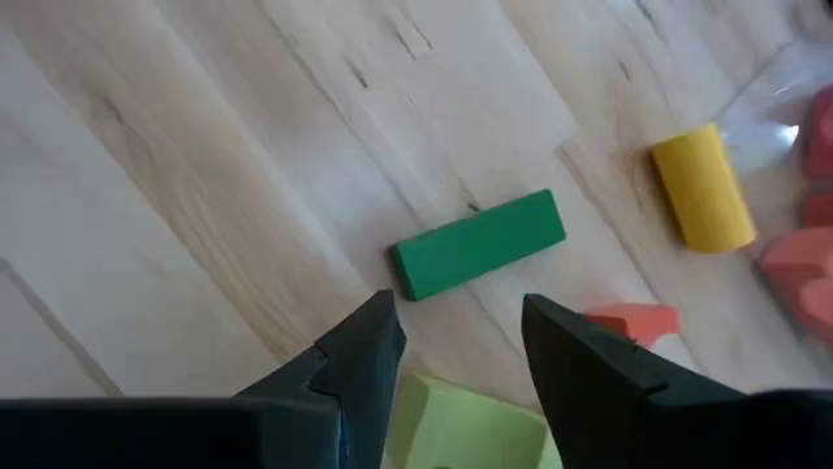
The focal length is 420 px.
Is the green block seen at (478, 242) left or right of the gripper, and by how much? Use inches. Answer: 0.4in right
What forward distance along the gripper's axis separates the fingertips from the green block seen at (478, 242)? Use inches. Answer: Approximately 2.5in
